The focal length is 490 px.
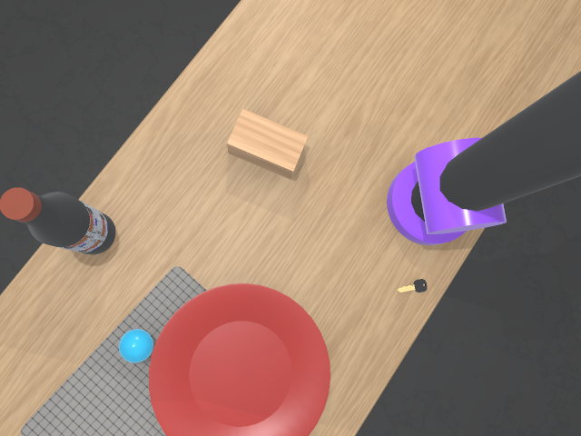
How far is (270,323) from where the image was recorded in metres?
0.67

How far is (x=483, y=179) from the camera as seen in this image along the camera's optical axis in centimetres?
48.2

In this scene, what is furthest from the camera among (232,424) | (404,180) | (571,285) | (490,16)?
(571,285)

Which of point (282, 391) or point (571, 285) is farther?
point (571, 285)

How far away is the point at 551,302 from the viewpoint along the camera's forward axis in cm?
159.8

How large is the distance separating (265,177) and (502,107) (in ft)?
1.27

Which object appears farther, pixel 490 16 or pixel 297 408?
pixel 490 16

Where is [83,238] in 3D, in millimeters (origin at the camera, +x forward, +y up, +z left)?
(562, -24, 239)

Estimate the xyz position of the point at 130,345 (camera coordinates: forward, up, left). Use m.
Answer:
(0.615, -0.161, 0.202)

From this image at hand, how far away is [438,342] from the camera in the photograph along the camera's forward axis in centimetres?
154.4

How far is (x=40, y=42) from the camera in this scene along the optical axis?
1569 mm

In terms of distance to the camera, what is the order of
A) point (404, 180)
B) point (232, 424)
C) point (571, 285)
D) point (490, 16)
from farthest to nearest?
point (571, 285) → point (490, 16) → point (404, 180) → point (232, 424)

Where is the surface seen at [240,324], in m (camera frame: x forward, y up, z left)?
(0.668, -0.146, 0.069)

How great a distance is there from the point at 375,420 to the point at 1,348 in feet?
3.78

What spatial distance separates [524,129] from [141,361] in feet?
1.76

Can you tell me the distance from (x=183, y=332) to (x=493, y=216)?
41.8 cm

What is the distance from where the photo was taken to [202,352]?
0.66 meters

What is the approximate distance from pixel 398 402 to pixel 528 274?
599mm

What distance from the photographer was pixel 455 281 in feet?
5.18

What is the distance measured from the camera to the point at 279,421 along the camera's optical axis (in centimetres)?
65.0

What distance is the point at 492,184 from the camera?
1.556 ft

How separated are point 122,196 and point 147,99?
3.221 ft

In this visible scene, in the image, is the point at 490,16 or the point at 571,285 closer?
the point at 490,16
